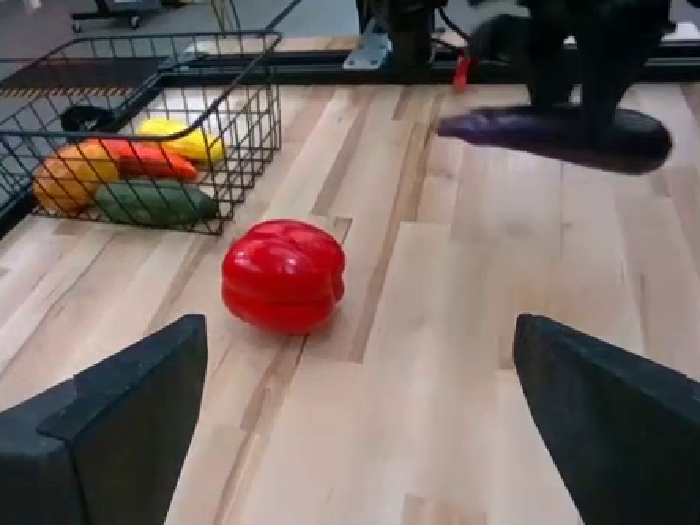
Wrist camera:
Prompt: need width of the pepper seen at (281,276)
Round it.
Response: 8 cm or so.

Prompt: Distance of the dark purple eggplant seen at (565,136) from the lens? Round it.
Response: It's roughly 34 cm from the lens.

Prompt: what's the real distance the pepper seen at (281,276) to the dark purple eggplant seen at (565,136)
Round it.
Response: roughly 21 cm

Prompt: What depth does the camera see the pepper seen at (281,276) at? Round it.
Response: Roughly 34 cm.

